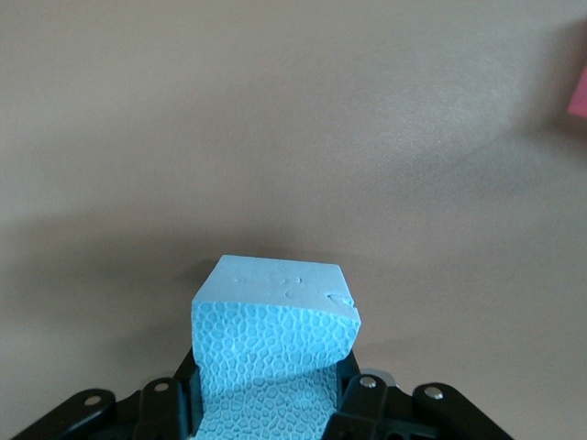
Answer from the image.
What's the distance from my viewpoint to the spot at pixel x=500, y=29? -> 19.4 cm
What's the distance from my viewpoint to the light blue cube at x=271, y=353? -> 12.6 cm
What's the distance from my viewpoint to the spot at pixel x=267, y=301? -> 12.7 cm
